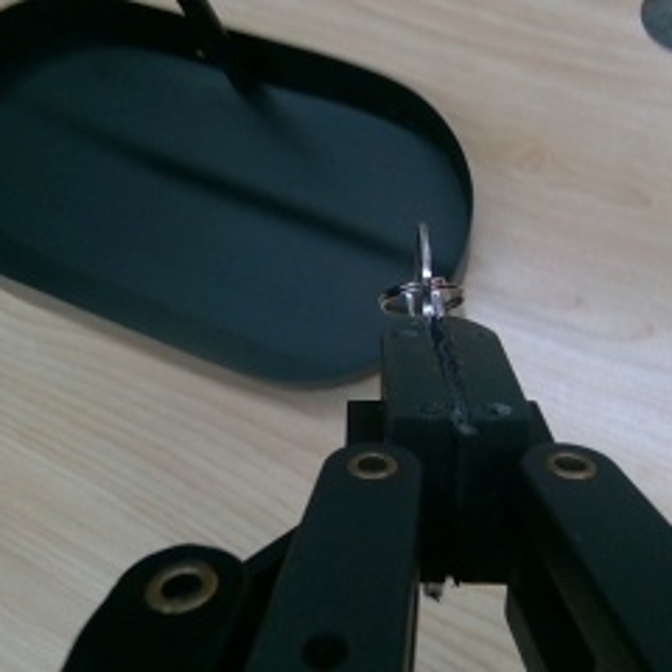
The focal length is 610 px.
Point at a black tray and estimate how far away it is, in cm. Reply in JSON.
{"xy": [169, 166], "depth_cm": 31.8}
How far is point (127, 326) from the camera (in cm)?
30.1
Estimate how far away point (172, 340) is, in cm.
29.6
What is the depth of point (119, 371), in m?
0.297
